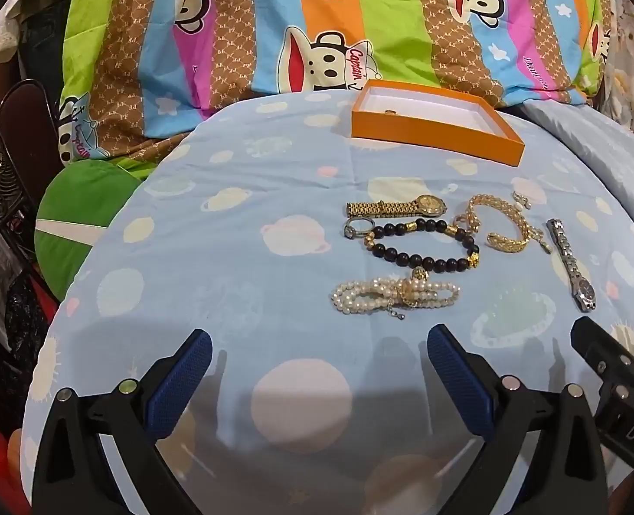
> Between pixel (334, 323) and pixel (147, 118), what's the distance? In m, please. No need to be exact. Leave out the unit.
0.59
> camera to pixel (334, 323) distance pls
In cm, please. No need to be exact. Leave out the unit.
14
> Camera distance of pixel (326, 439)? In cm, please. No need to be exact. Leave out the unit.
10
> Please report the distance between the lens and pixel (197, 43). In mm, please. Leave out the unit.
446
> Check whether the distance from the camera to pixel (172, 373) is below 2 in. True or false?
false
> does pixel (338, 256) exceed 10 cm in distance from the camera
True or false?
true
